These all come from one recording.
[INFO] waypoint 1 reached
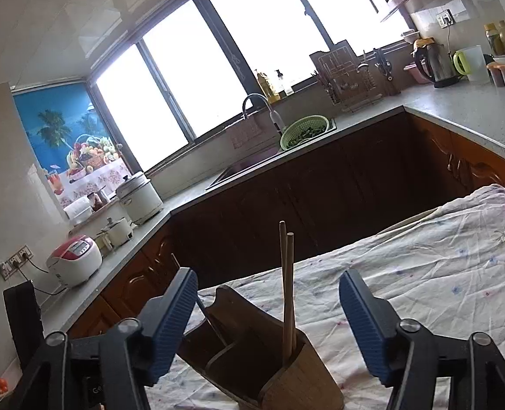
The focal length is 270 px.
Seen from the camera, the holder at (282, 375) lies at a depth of 0.17 m.
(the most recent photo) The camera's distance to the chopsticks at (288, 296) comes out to 0.18 m.
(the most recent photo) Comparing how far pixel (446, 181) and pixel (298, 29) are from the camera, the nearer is pixel (446, 181).
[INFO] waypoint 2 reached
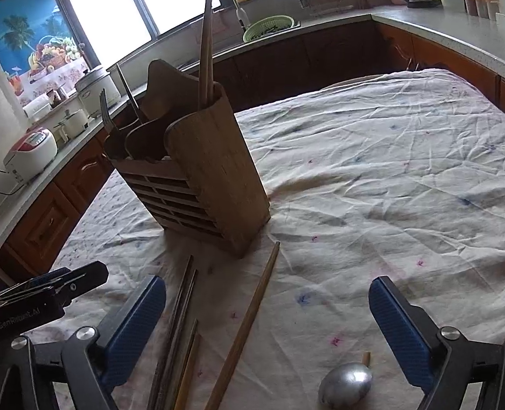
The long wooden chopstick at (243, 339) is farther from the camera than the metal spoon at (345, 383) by 0.06 m.
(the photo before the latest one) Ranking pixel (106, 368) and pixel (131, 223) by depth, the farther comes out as pixel (131, 223).
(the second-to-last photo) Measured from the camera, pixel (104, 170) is 2.07 m away.
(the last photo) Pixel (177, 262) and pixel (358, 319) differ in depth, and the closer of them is pixel (358, 319).
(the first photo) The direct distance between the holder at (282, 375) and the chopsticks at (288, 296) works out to 0.06 m.
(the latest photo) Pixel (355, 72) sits 1.13 m from the camera.
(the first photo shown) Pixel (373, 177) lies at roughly 1.22 m from the camera.
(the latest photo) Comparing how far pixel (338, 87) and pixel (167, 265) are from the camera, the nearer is pixel (167, 265).
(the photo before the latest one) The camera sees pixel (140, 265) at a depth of 1.27 m.
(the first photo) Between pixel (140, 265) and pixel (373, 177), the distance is 1.24 m.
